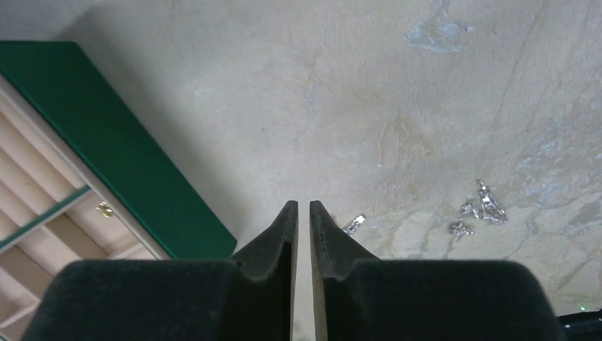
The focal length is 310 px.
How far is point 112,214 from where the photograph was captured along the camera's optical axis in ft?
0.61

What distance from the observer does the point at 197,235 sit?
8.02 inches

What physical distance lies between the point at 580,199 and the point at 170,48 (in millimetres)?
289

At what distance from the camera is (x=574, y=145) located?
19.7 cm

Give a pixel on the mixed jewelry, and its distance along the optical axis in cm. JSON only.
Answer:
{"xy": [352, 224], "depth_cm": 22.8}

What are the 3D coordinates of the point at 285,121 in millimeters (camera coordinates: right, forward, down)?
(-14, 202, -35)

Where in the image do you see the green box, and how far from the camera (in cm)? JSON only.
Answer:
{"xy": [107, 142], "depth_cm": 17.3}

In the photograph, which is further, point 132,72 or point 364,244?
point 364,244

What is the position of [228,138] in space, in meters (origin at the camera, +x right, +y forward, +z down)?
(-0.053, 0.208, -0.025)

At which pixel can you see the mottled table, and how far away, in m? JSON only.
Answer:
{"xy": [397, 85], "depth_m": 0.189}

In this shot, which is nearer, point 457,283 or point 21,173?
point 457,283

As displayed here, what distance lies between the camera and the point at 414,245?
0.23 m

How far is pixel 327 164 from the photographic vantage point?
0.693 feet

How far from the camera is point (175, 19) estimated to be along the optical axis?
0.596ft

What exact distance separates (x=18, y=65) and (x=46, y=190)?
6.5 cm

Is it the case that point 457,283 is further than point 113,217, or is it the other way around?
point 113,217

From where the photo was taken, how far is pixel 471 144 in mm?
200

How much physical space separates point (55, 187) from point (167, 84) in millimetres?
86

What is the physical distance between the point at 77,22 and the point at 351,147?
7.31 inches

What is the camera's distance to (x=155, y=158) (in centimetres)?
20.3
